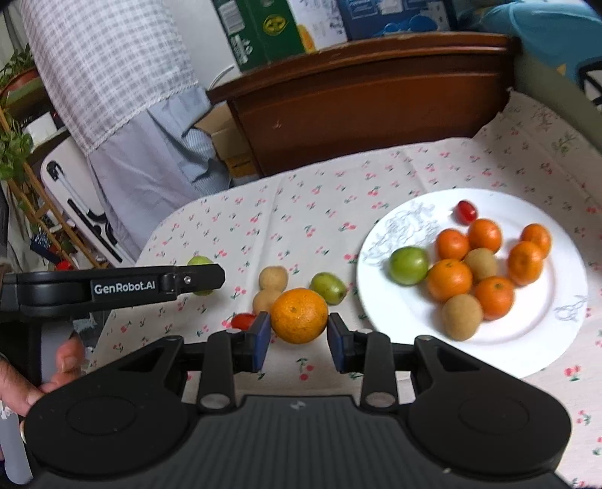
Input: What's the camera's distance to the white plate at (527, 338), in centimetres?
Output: About 13 centimetres.
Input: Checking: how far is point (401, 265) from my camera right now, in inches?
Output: About 8 inches.
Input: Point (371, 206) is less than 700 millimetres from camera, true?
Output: Yes.
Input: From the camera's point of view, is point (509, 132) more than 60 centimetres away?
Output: No.
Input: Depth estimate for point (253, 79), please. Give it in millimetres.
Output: About 355 millimetres.
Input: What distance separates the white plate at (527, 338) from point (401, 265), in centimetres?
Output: About 11 centimetres.
